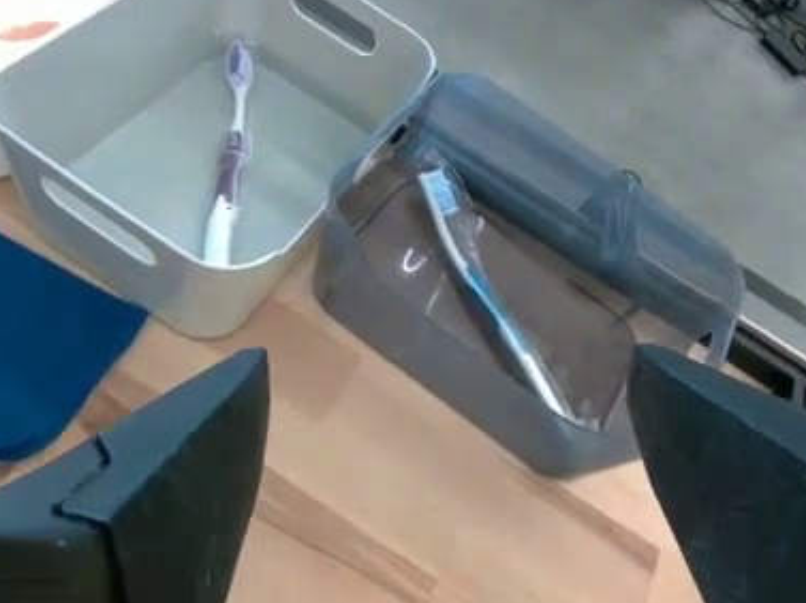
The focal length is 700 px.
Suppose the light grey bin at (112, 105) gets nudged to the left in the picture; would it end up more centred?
No.

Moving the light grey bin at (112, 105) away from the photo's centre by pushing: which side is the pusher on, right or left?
Right.

